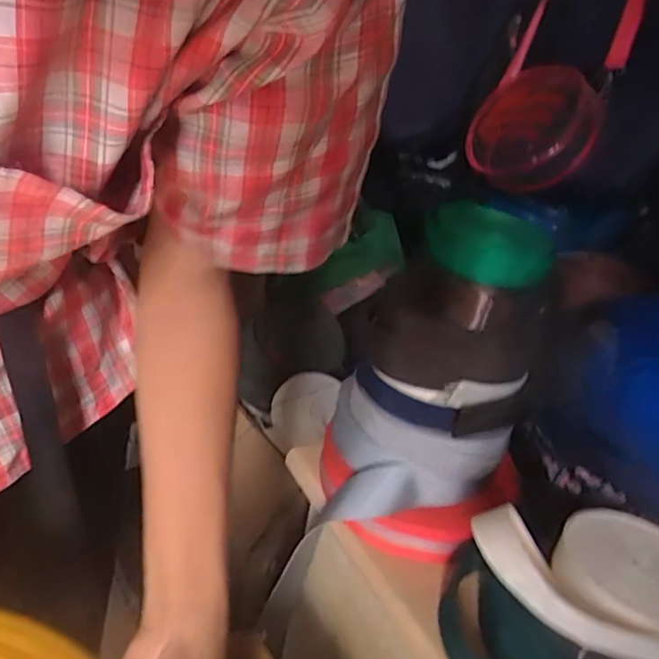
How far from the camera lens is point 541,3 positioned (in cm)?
97.0

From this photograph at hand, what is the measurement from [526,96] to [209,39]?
2.934 feet

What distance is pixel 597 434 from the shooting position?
1.377ft

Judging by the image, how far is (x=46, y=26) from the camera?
16.7 centimetres

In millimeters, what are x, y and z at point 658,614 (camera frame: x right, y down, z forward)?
(181, 158, 336)

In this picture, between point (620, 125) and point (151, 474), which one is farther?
point (620, 125)

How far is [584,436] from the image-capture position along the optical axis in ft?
1.416

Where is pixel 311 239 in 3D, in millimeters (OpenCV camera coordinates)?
(-11, -54, 339)

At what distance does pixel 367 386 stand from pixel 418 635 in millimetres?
181

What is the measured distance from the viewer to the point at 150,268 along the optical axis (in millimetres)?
373

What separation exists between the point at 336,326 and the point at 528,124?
448mm

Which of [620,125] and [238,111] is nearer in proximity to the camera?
[238,111]

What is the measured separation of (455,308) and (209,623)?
0.264m

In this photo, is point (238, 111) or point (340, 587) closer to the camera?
point (238, 111)

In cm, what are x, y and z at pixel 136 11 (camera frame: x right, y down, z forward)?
(-6.5, -10.7, 18.5)

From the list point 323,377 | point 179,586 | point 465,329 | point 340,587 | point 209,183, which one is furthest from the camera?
point 323,377

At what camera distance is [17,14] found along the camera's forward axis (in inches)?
6.31

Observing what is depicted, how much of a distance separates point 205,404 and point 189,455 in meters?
0.034

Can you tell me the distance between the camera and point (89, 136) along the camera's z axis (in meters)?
0.207

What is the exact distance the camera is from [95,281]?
0.401 meters

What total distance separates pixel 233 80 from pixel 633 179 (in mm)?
789

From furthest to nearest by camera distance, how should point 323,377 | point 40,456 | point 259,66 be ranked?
point 323,377 → point 40,456 → point 259,66

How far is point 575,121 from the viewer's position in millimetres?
861
